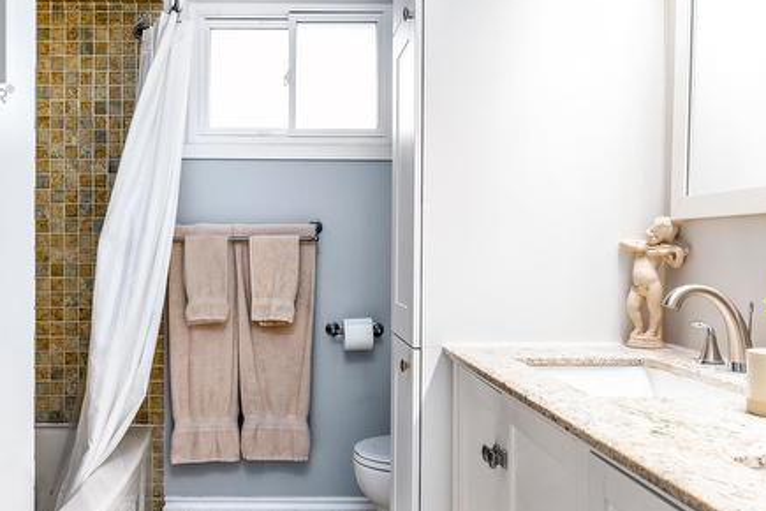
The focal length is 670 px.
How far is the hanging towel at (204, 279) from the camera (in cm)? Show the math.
Opposite edges: (205, 233), (205, 324)
Real span: about 38.5 cm
Span in the image = 324 - 233 = 91 px
Depth = focal length * real span / span in the image = 670 * 38.5 / 91 = 283.5 cm
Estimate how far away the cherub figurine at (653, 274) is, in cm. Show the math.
Opposite edges: (651, 223), (662, 344)
Real span: about 33.0 cm
Span in the image = sqrt((662 - 651)^2 + (344 - 223)^2) = 121 px
Depth = focal length * real span / span in the image = 670 * 33.0 / 121 = 182.7 cm
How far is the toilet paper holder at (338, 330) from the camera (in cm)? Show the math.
Opposite edges: (324, 329), (384, 329)
Real span: about 26.3 cm
Span in the image = 384 - 324 = 60 px
Depth = focal length * real span / span in the image = 670 * 26.3 / 60 = 293.7 cm
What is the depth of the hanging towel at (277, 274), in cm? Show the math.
Opposite edges: (274, 234), (274, 325)
Real span: about 38.1 cm
Span in the image = 325 - 234 = 91 px
Depth = focal length * real span / span in the image = 670 * 38.1 / 91 = 280.5 cm
